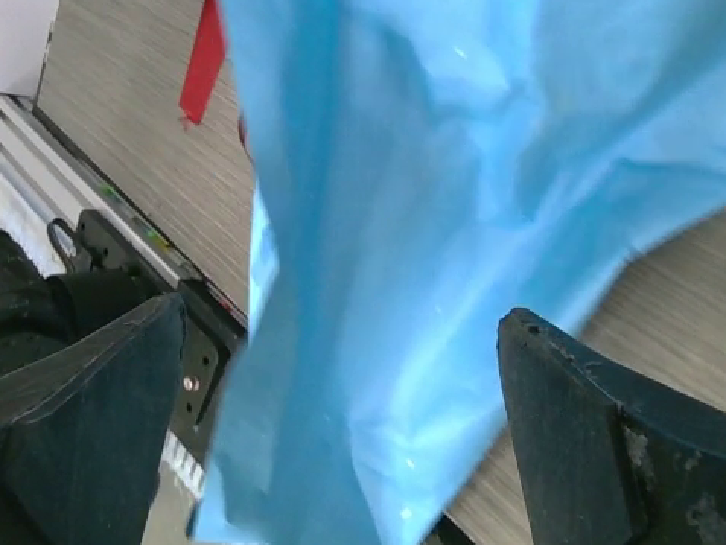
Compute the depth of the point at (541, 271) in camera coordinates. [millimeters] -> 249 mm
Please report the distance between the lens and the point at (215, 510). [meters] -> 0.215 m
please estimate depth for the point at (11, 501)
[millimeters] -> 76 mm
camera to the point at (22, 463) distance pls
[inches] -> 3.1 in
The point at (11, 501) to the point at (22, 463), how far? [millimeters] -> 4 mm
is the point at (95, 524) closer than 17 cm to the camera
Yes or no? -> yes
